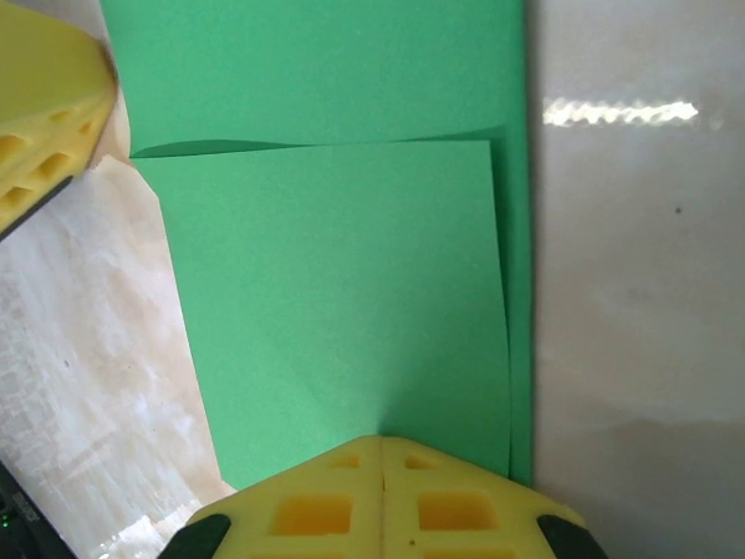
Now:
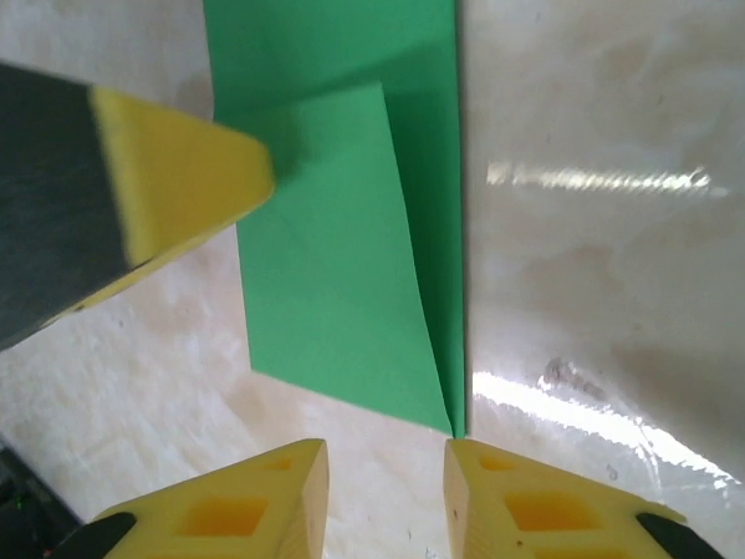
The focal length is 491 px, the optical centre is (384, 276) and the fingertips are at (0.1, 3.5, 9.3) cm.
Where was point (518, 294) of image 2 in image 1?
[586, 459]
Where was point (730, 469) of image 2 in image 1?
out of view
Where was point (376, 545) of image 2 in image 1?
out of view
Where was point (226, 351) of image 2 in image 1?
[179, 425]
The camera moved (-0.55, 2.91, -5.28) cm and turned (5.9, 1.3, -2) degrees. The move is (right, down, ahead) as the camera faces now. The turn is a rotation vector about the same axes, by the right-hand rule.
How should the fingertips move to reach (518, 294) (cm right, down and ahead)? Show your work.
Match in image 1: (586, 459)
Lens distortion: small
With the camera's turn undone = (586, 459) rotated by (-5.9, -1.3, 2) degrees = (574, 524)
Disparity in y = 524 - 294 = 230 px
Pixels from centre = 524 - 276 = 248 px
Depth = (focal length · move down - pixels from centre · move ahead) / disparity = (491 · 2.91 - 248 · (-5.28)) / 230 = (1428.81 - (-1309.44)) / 230 = 2738.25 / 230 = 11.9 cm
Right of the camera = (x - centre x) · depth / focal length = (518 - 384) · 11.9 / 491 = 3.2 cm
Down from the camera = (y - centre y) · depth / focal length = (294 - 276) · 11.9 / 491 = 0.4 cm
Offset = (right, down, depth) - fingertips = (3.2, 0.4, 11.9) - (0.1, 3.5, 9.3) = (3.1, -3.1, 2.6) cm
Between the fingers? no
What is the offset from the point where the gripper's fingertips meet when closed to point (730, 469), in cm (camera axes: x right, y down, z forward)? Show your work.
Match in image 1: out of view, so can't triangulate
Depth ≈ 9.6 cm
Right of the camera = (x - centre x) · depth / focal length = (730 - 384) · 9.6 / 491 = 6.8 cm
Down from the camera = (y - centre y) · depth / focal length = (469 - 276) · 9.6 / 491 = 3.8 cm
Offset = (right, down, depth) - fingertips = (6.8, 3.8, 9.6) - (0.1, 3.5, 9.3) = (6.7, 0.3, 0.3) cm
Between the fingers? no
